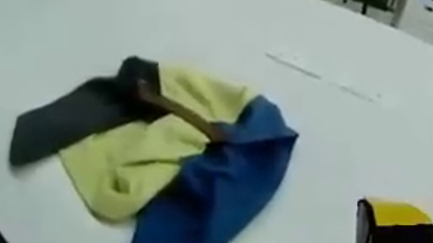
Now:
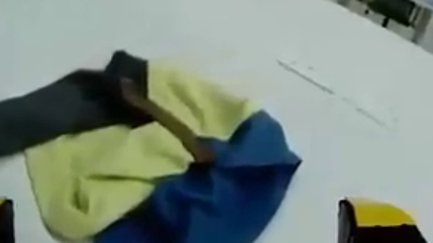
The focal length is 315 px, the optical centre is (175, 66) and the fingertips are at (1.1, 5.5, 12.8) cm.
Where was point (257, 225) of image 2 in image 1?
[270, 188]
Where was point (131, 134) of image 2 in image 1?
[151, 126]
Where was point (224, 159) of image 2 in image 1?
[234, 137]
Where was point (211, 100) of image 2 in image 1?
[215, 90]
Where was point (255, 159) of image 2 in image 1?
[260, 135]
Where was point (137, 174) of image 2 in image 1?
[164, 157]
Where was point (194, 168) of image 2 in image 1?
[211, 147]
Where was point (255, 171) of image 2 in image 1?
[261, 144]
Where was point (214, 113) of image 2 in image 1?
[219, 101]
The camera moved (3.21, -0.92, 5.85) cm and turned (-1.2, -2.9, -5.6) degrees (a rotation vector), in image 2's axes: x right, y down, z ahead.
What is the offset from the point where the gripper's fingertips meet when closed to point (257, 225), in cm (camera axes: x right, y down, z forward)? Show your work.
Match in image 1: (270, 188)
Lens distortion: too large to triangulate
Depth ≈ 26.4 cm
Right of the camera ≈ 7.7 cm
Down from the camera ≈ 15.2 cm
Offset = (right, down, depth) - fingertips = (7.7, 15.2, 26.4) - (1.1, 5.5, 12.8) = (6.6, 9.7, 13.6) cm
Between the fingers? no
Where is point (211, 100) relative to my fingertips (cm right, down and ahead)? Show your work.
Match in image 1: (215, 90)
Lens distortion: small
Corrected for the turn = (215, 90) rotated by (1.2, 2.9, 5.6) degrees = (229, 88)
Disparity in x = 229 - 211 = 18 px
Pixels from centre = 229 - 175 = 54 px
Depth = (focal length * move right - pixels from centre * move ahead) / disparity = (315 * 3.21 - 54 * 5.85) / 18 = (1011.15 - 315.9) / 18 = 695.25 / 18 = 38.6 cm
Right of the camera = (x - centre x) * depth / focal length = (211 - 175) * 38.6 / 315 = 4.4 cm
Down from the camera = (y - centre y) * depth / focal length = (100 - 66) * 38.6 / 315 = 4.2 cm
Offset = (right, down, depth) - fingertips = (4.4, 4.2, 38.6) - (1.1, 5.5, 12.8) = (3.3, -1.3, 25.8) cm
Between the fingers? no
